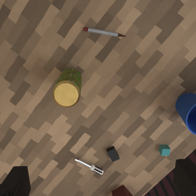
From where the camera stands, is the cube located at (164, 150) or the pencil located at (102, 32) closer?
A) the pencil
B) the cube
A) the pencil
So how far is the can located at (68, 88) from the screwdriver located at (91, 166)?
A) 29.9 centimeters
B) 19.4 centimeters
A) 29.9 centimeters
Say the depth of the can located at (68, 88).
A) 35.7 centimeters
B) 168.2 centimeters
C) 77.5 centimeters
A) 35.7 centimeters
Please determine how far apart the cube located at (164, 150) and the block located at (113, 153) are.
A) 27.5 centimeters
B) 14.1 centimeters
B) 14.1 centimeters
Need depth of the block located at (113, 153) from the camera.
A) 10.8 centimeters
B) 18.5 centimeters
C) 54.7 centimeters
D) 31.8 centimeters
C) 54.7 centimeters
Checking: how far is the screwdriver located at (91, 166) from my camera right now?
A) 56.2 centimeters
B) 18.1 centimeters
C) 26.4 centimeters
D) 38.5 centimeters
A) 56.2 centimeters
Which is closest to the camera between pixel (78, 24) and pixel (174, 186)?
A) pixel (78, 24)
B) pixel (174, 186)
A) pixel (78, 24)
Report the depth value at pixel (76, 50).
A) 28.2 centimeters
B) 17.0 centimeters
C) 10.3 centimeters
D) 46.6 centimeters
D) 46.6 centimeters
